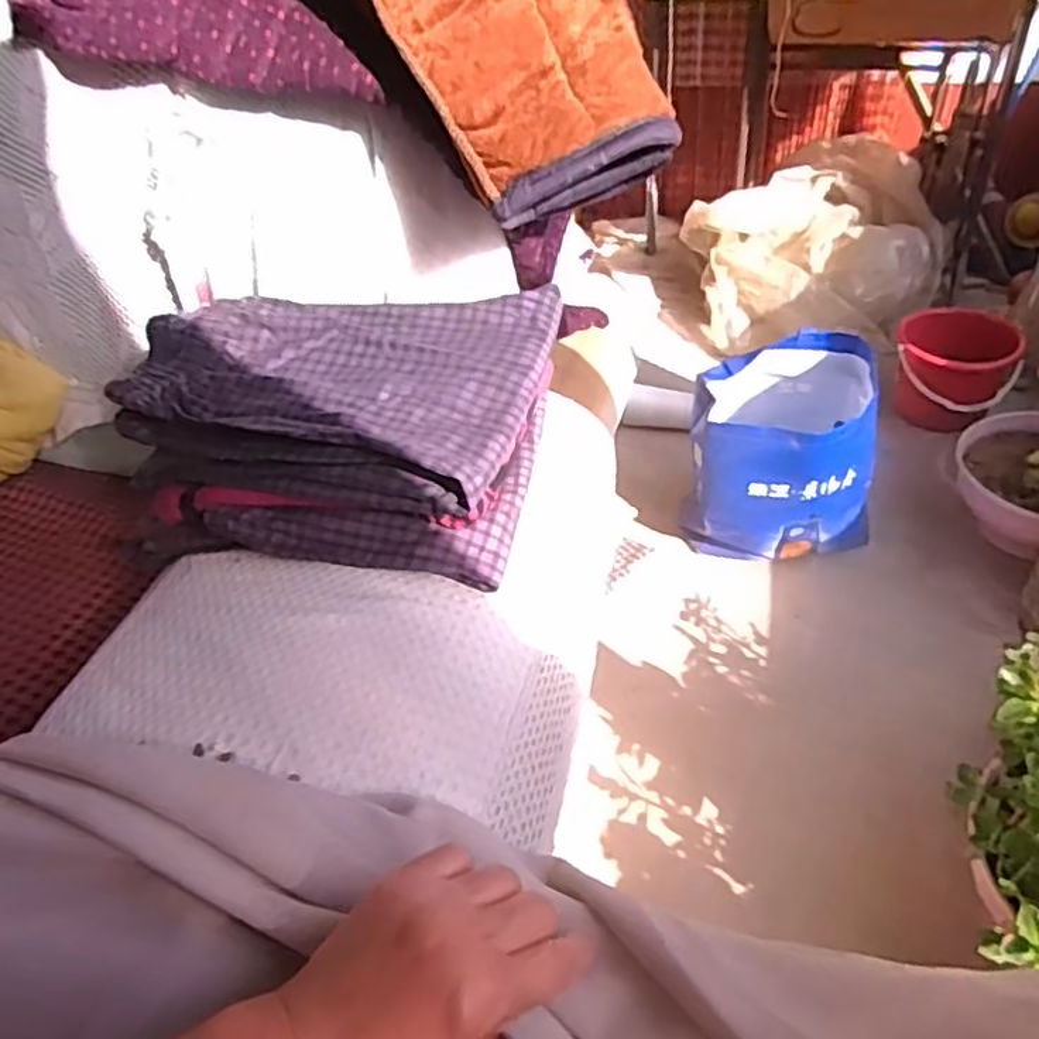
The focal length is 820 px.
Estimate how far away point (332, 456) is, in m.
0.602
